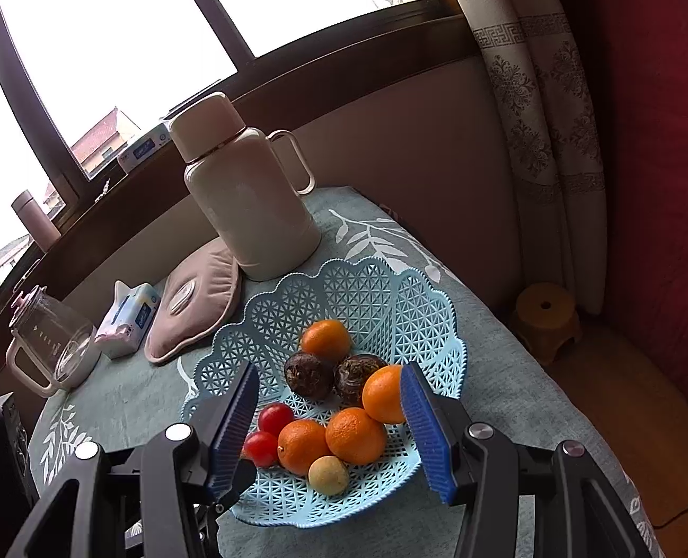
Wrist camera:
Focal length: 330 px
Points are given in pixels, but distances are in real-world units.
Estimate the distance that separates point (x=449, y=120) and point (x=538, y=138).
221 mm
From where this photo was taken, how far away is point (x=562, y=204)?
703 mm
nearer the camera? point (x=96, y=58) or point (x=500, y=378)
point (x=500, y=378)
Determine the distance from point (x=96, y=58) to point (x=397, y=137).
780 mm
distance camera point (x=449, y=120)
688 mm
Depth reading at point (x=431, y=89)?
639 mm
